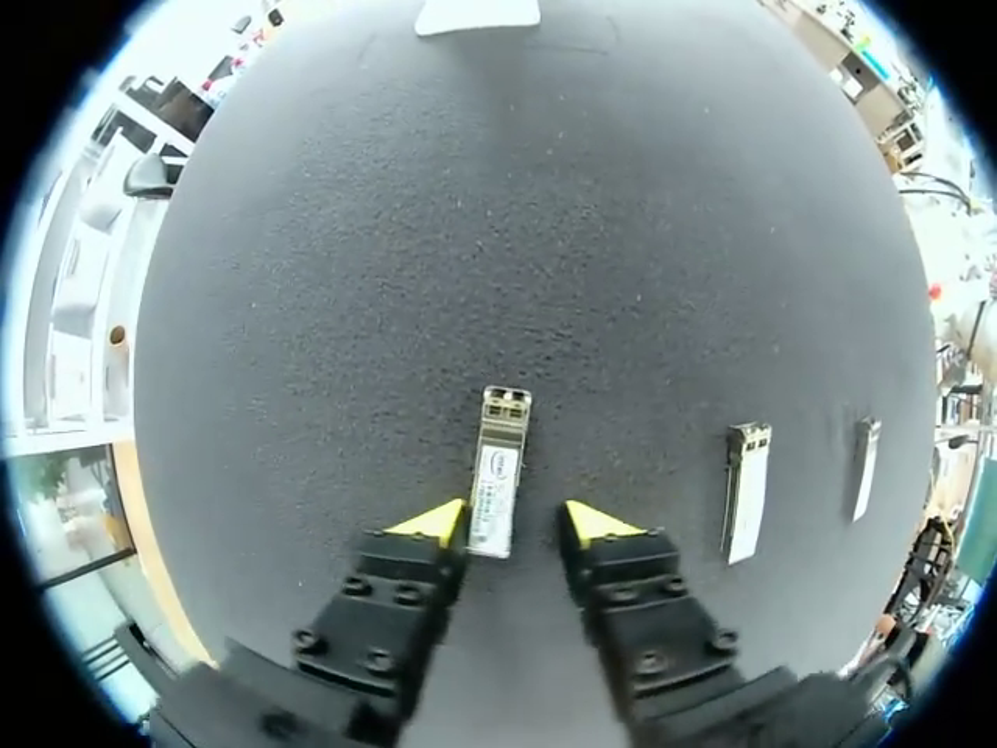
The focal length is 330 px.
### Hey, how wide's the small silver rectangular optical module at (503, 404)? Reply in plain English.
I'd put it at 0.013 m.

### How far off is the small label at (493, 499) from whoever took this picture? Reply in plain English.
Somewhere near 0.096 m.

